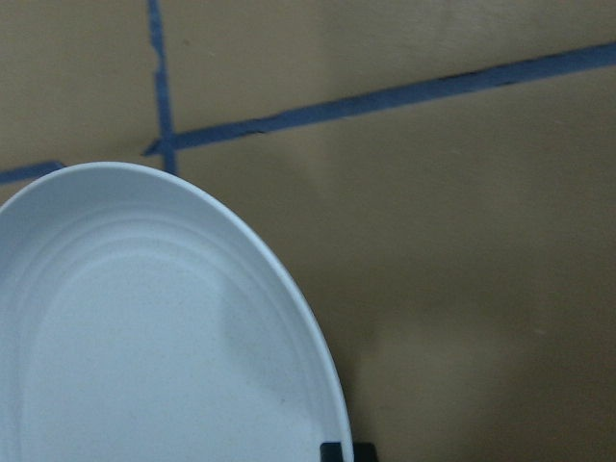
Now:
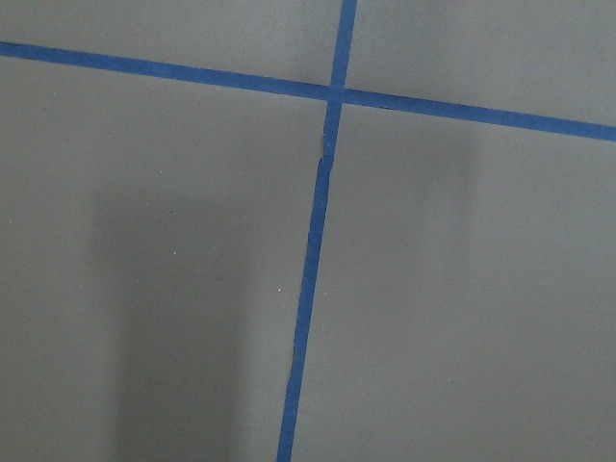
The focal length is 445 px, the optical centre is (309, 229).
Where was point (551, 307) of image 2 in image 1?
out of view
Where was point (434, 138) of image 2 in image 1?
out of view
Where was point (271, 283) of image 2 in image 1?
out of view
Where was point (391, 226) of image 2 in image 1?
out of view
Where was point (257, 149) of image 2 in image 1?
out of view
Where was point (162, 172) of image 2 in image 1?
out of view
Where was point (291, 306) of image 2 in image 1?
out of view
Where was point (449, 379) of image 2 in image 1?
out of view
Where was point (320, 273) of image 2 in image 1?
out of view
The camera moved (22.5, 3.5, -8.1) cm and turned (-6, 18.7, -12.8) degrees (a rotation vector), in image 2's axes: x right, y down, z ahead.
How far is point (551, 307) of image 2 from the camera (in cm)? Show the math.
Same point in image 1: out of view, so can't triangulate
Estimated depth ≈ 31.8 cm
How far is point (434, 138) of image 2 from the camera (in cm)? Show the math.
Same point in image 1: out of view, so can't triangulate
Estimated depth ≈ 31.1 cm
